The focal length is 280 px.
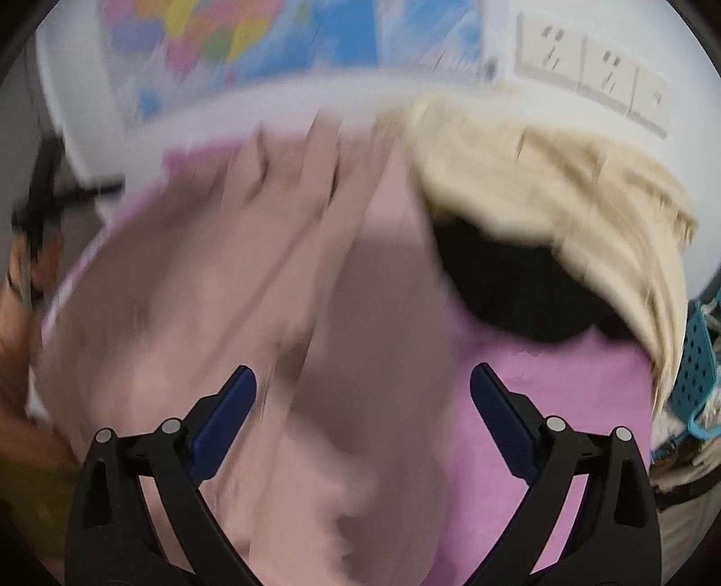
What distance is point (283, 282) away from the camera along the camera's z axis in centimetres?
25.4

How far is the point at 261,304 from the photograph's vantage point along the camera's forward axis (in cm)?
24.2

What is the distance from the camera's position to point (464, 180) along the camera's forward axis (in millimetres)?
241

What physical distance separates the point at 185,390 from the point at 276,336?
0.098m

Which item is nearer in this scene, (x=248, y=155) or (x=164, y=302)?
(x=164, y=302)

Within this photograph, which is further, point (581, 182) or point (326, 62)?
point (326, 62)

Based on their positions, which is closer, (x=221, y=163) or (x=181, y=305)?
(x=181, y=305)

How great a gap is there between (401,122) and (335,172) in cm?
11.1

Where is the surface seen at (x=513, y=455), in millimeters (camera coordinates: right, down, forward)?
(48, 50, 66)

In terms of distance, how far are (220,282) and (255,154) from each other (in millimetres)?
273

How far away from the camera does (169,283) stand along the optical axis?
262 mm

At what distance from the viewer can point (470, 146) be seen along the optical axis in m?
0.247

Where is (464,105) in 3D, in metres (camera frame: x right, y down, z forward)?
(0.163, -0.296, 0.335)

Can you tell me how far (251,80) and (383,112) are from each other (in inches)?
8.84

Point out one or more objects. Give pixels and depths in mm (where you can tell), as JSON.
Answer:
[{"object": "cream garment", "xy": [563, 189]}, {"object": "pink bedsheet", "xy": [554, 387], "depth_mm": 207}, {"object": "teal basket", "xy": [699, 361]}]

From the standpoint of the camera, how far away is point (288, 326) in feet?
0.756

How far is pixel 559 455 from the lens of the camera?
1.88 inches

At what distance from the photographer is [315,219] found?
0.979 ft
